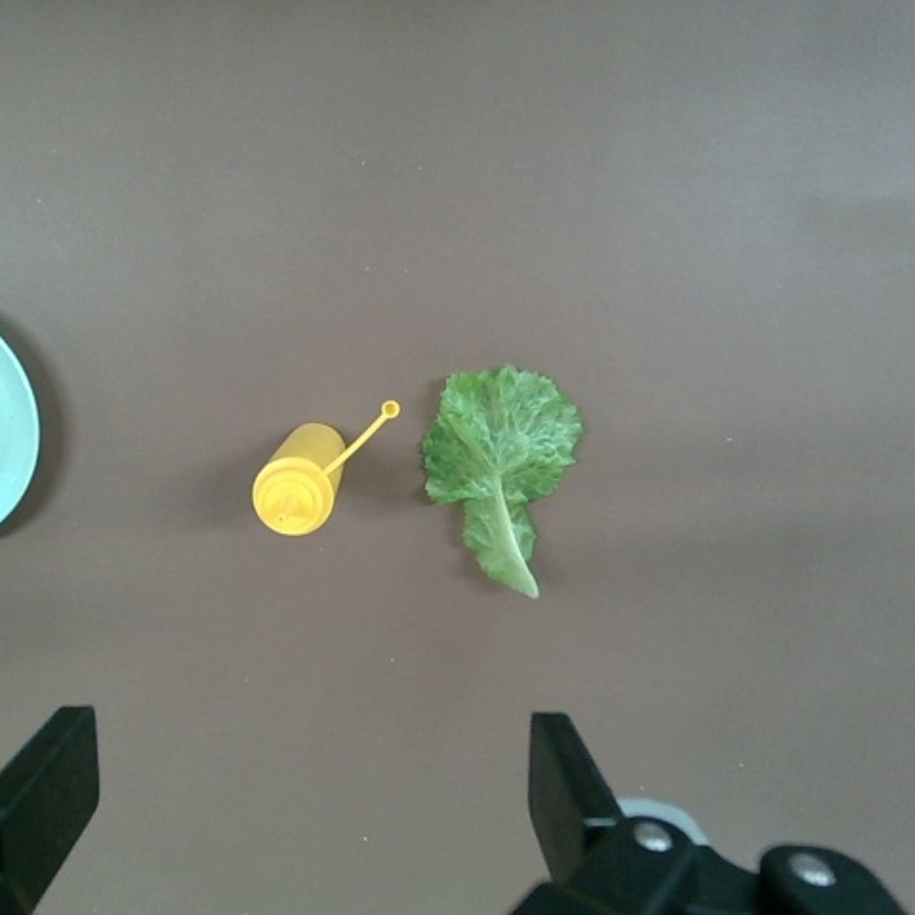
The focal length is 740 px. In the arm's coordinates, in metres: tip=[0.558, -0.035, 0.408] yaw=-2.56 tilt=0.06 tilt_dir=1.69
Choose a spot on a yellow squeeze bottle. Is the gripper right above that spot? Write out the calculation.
Yellow squeeze bottle: at (298, 481)
Where the gripper would land: (364, 447)
Offset right in the picture ~ -0.033 m
Offset up in the picture ~ 0.004 m
Picture right, in the arm's axes = (cos(yaw), sin(yaw)) = (cos(-2.56), sin(-2.56)) = (-0.836, -0.549)
Picture up, in the arm's axes = (-sin(yaw), cos(yaw)) = (0.549, -0.836)
Move = offset right * picture right + offset up * picture up = -0.033 * (-0.836, -0.549) + 0.004 * (0.549, -0.836) = (0.030, 0.015) m
Target = tip + move = (0.558, -0.035) + (0.030, 0.015) = (0.588, -0.020) m
Length of the move = sqrt(0.030**2 + 0.015**2) = 0.034 m
Lined up (within 0.02 m)? 0.034 >= 0.02, so no
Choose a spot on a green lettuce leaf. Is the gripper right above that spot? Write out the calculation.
Green lettuce leaf: at (506, 429)
Where the gripper would land: (364, 447)
Offset right in the picture ~ 0.106 m
Offset up in the picture ~ 0.015 m
Picture right, in the arm's axes = (cos(yaw), sin(yaw)) = (cos(-2.56), sin(-2.56)) = (-0.836, -0.549)
Picture up, in the arm's axes = (-sin(yaw), cos(yaw)) = (0.549, -0.836)
Move = offset right * picture right + offset up * picture up = 0.106 * (-0.836, -0.549) + 0.015 * (0.549, -0.836) = (-0.080, -0.071) m
Target = tip + move = (0.558, -0.035) + (-0.080, -0.071) = (0.478, -0.106) m
Length of the move = sqrt((-0.080)**2 + (-0.071)**2) = 0.107 m
Lined up (within 0.02 m)? 0.107 >= 0.02, so no
